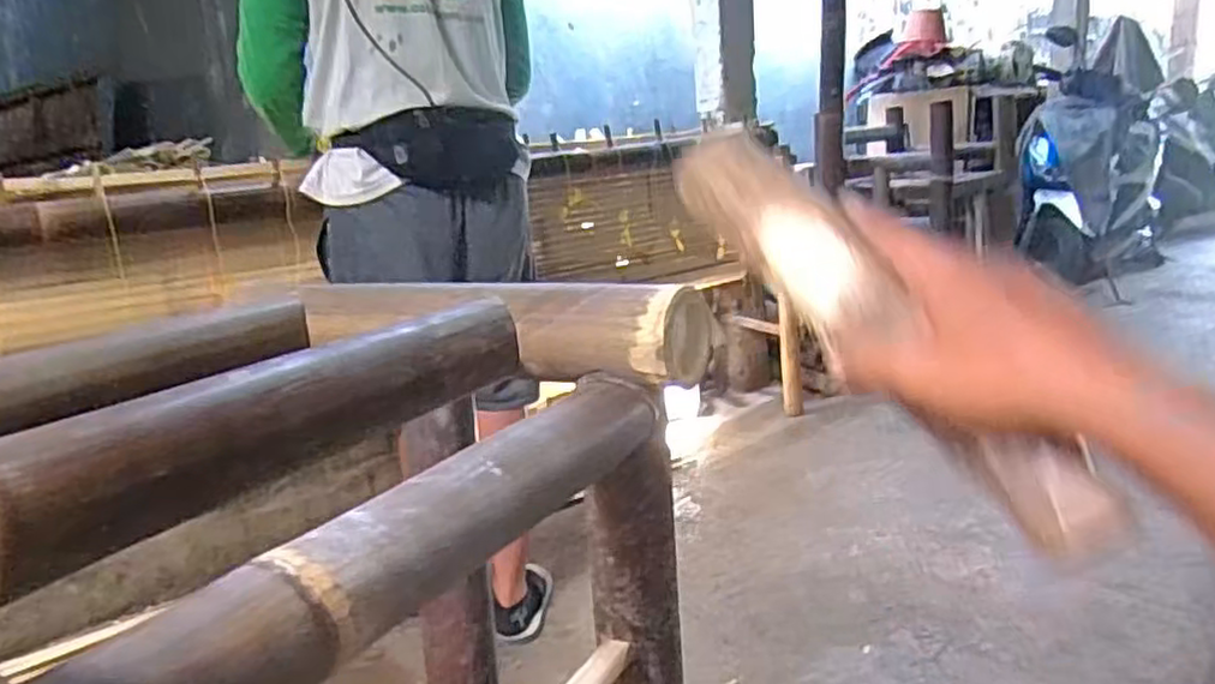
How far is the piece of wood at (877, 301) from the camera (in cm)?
40.6
